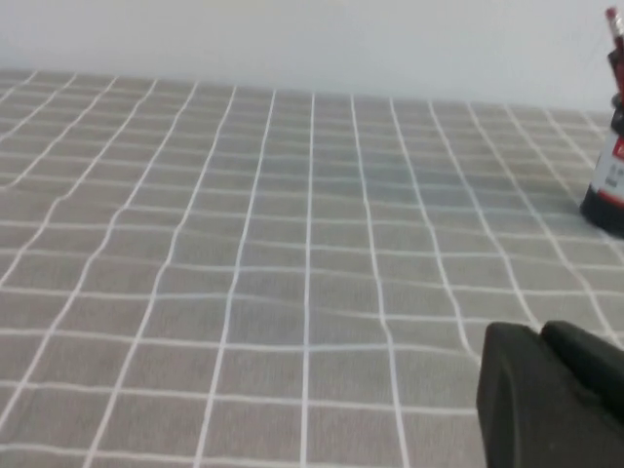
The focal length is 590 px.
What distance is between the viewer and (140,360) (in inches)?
12.97

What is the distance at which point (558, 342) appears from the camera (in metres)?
0.102

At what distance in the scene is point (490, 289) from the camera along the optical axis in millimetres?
407

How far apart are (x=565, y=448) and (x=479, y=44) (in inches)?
28.67

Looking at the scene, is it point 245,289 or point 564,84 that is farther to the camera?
point 564,84

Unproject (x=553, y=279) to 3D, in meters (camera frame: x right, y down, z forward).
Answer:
(0.175, 0.027, 0.421)

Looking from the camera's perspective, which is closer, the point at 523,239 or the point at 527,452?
the point at 527,452

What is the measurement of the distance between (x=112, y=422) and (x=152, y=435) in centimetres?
2.2

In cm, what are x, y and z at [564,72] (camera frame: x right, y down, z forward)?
(32.1, -21.1, 74.2)

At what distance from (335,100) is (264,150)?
0.178m

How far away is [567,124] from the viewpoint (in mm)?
701

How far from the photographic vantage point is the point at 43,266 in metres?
0.399

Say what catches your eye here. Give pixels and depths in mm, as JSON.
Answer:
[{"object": "pen holder", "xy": [609, 186], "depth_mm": 481}]

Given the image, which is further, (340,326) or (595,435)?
(340,326)

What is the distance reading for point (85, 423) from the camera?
11.49 inches

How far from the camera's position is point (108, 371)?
321 mm

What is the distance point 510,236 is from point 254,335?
9.18 inches

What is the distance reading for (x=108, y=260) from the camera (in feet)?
1.340
